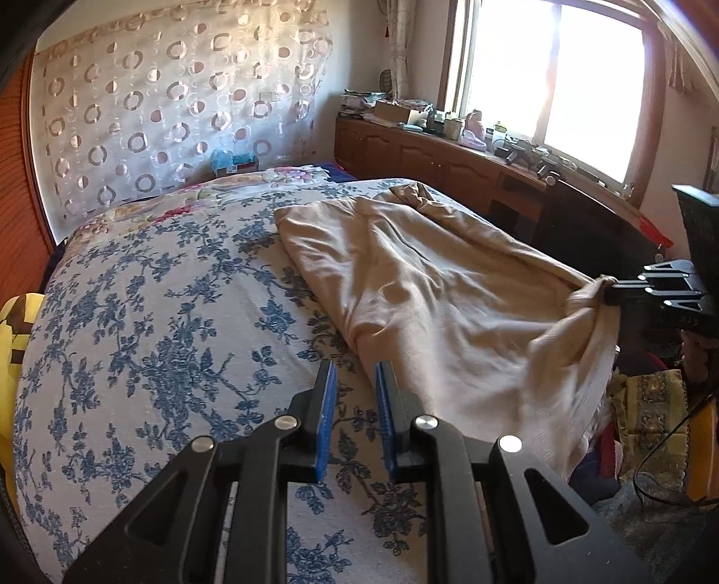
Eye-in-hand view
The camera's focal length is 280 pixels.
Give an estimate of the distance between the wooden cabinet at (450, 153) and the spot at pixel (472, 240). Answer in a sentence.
From the wooden cabinet at (450, 153) to the spot at pixel (472, 240) it is 1319mm.

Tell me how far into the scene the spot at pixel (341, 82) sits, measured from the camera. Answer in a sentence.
The estimated depth of the spot at pixel (341, 82) from the camera is 1765mm.

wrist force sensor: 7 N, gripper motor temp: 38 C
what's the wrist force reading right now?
7 N

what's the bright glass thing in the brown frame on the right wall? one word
Window

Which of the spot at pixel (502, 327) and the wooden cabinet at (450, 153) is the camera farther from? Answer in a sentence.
Of the spot at pixel (502, 327) and the wooden cabinet at (450, 153), the more distant from the viewpoint is the wooden cabinet at (450, 153).

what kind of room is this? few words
A cluttered bedroom

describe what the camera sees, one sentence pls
A robot's open gripper is over a bed while a second gripper at the right holds up one end of a beige cloth, with a window and a cluttered wooden counter behind.

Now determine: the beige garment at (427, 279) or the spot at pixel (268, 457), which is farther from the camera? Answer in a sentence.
Of the pair the beige garment at (427, 279) and the spot at pixel (268, 457), the one farther out is the beige garment at (427, 279).

